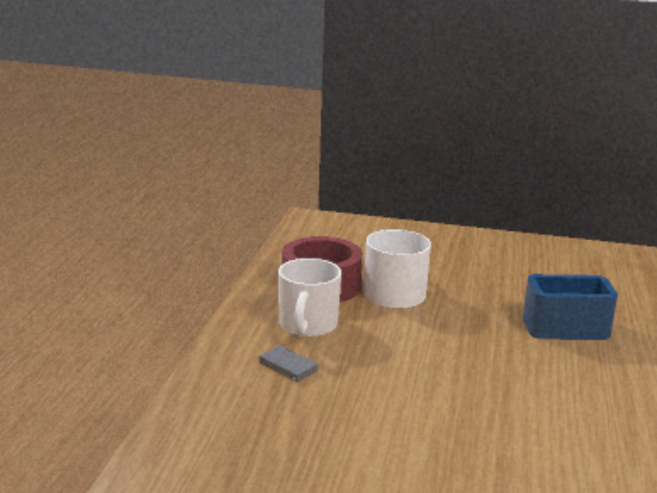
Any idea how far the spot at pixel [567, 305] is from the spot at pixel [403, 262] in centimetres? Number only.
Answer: 20
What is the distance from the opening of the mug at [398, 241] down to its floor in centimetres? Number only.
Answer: 7
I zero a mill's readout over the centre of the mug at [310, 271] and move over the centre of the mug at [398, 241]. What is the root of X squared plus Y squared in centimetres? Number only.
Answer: 14
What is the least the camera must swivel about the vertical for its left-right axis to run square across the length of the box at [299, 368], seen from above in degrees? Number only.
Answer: 49
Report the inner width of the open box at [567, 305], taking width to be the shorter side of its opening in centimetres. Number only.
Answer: 4
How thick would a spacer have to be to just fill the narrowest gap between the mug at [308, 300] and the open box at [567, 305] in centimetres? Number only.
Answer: 23
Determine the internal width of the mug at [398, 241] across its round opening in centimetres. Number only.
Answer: 8
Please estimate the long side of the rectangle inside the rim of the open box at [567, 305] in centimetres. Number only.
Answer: 8
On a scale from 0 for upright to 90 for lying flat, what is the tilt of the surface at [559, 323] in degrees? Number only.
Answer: 0
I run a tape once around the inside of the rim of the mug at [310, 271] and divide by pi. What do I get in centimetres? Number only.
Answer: 7
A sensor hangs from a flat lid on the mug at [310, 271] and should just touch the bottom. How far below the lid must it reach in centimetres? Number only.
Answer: 6
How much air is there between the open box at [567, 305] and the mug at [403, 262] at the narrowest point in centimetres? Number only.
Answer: 12
